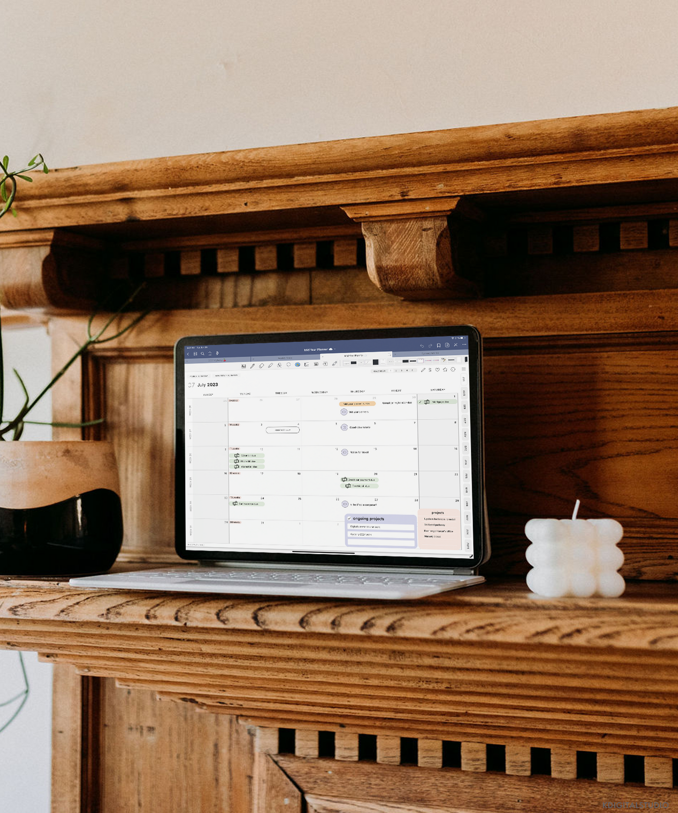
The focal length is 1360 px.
Would a 35 mm slot accommodate the white bubble cube candle seen at x=575, y=557 widthwise? Return JSON.

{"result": false}

I'd like to know the width of the tablet screen seen at x=331, y=445. Report lengths in mm. Return JSON.

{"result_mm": 238}

